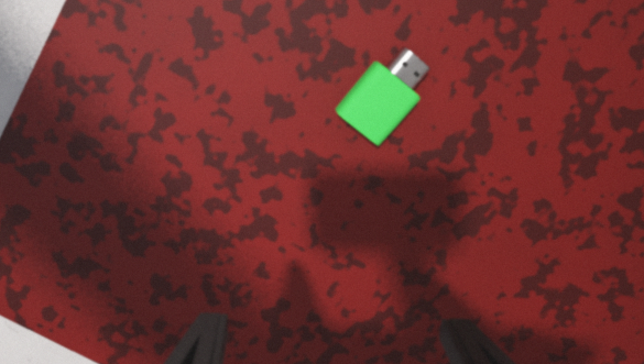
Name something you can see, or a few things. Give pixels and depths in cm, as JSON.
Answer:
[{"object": "plug", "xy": [383, 95], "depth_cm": 15.9}]

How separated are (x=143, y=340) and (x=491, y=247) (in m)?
0.135

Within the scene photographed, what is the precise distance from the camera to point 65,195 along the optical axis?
0.564 feet

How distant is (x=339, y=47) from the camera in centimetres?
16.3

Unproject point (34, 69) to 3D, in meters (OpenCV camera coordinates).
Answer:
(-0.091, -0.036, 0.157)

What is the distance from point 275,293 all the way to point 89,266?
69mm

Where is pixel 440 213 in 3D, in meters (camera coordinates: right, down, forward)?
(0.041, 0.011, 0.186)

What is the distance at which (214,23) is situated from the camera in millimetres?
157

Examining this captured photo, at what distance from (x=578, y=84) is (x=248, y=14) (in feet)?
0.351

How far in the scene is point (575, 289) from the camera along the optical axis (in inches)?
7.91

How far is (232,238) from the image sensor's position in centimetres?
18.3

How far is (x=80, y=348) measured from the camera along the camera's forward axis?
0.194 metres

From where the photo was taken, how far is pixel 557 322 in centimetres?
20.6

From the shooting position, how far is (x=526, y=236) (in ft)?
0.628
